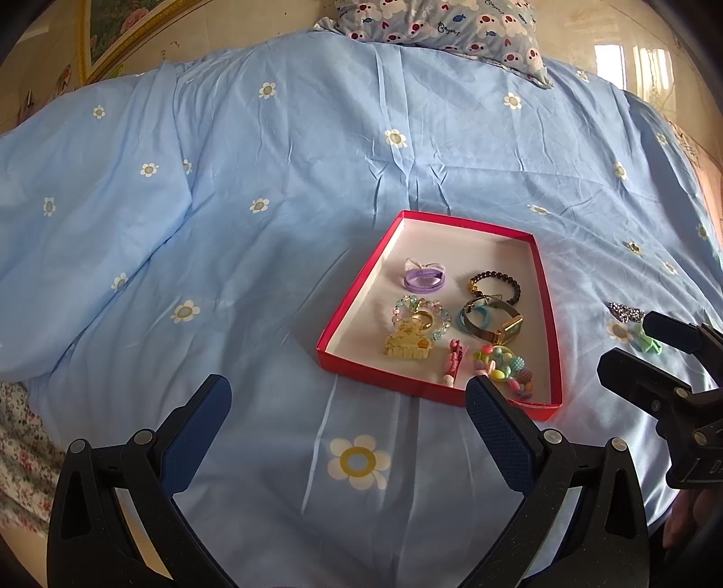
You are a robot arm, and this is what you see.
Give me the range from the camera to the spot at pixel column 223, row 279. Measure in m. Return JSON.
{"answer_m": 0.405}

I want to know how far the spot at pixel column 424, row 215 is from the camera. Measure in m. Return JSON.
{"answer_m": 0.407}

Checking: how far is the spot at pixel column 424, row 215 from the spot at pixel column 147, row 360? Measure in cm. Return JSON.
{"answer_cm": 45.4}

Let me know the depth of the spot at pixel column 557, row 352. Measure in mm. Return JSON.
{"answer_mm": 195}

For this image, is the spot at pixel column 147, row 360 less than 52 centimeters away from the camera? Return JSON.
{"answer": true}

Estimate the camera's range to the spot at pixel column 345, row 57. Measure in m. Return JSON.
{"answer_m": 0.454}

